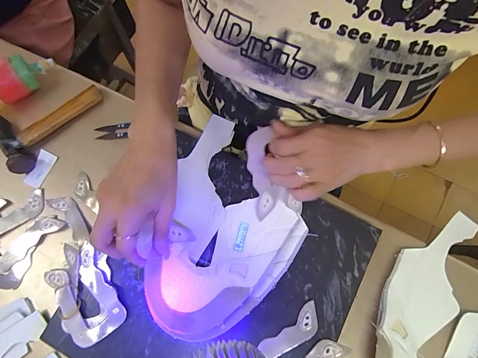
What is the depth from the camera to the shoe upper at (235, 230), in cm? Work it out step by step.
Edges: (267, 127), (195, 342)
Actual span across the line of sight ≈ 25.7 cm
Apparent span = sqrt((267 - 195)^2 + (342 - 127)^2) = 227 px
Focal length ≈ 280 px
Distance = focal length * actual span / apparent span = 280 * 25.7 / 227 = 31.7 cm
